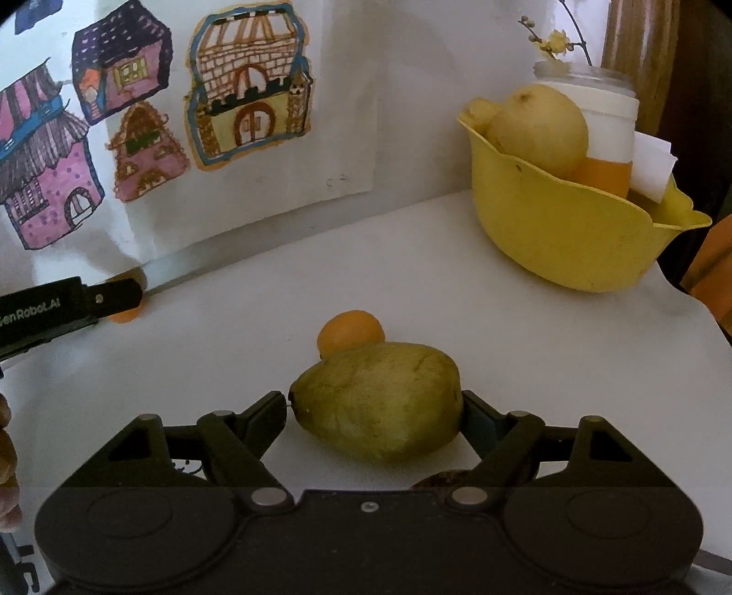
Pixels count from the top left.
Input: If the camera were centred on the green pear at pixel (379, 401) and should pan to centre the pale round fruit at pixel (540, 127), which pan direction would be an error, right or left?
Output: left
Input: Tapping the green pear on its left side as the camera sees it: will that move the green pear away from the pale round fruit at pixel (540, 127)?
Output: no
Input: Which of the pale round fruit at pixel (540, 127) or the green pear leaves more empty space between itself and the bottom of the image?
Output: the pale round fruit
